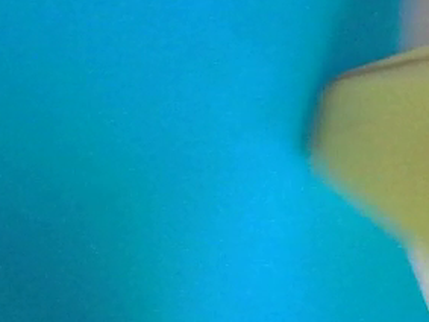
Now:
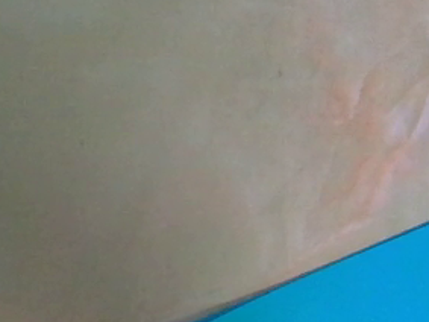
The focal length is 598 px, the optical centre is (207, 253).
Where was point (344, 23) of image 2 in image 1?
out of view
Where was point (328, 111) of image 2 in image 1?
out of view
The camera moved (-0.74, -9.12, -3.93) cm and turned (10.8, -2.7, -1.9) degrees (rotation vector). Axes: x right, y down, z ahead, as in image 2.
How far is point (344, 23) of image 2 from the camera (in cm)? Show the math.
Same point in image 1: out of view, so can't triangulate
Estimated depth ≈ 9.1 cm
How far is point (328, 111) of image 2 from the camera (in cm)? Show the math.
Same point in image 1: out of view, so can't triangulate
Estimated depth ≈ 9.4 cm
